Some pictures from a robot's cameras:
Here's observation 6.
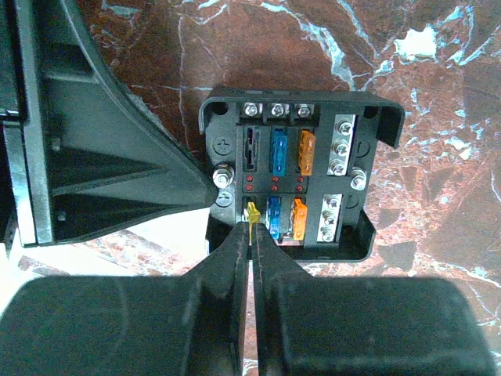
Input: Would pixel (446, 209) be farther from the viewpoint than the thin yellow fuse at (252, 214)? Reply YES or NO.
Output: YES.
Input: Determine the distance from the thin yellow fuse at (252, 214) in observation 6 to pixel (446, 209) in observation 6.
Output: About 12.6cm.
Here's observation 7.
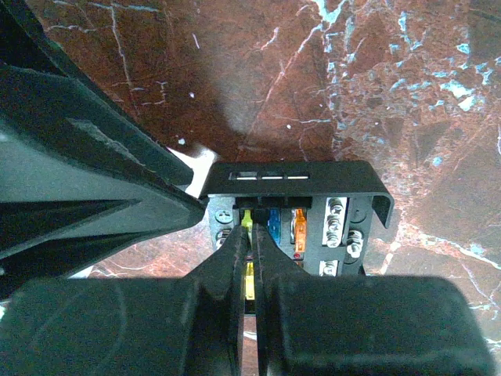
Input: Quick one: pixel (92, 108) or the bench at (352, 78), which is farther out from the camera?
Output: The bench at (352, 78).
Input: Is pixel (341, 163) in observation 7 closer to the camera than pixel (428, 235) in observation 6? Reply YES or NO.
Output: YES.
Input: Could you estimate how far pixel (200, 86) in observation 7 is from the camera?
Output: About 14.1cm.
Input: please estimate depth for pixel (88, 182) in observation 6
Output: About 11.6cm.
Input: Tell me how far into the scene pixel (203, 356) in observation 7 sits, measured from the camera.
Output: About 4.1cm.
